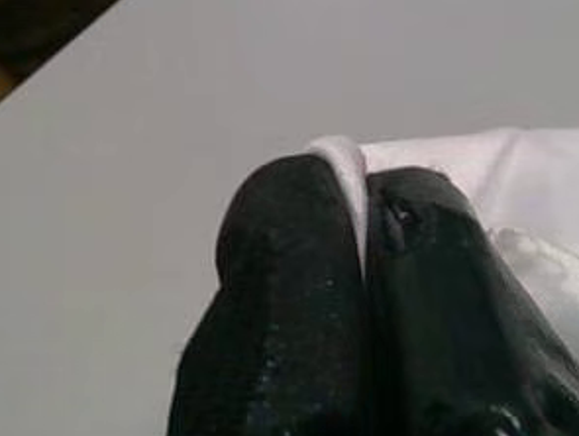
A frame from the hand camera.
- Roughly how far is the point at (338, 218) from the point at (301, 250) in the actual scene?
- about 0.7 cm
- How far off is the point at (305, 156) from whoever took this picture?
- about 9.2 cm
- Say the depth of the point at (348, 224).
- about 7.8 cm
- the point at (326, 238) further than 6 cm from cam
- yes
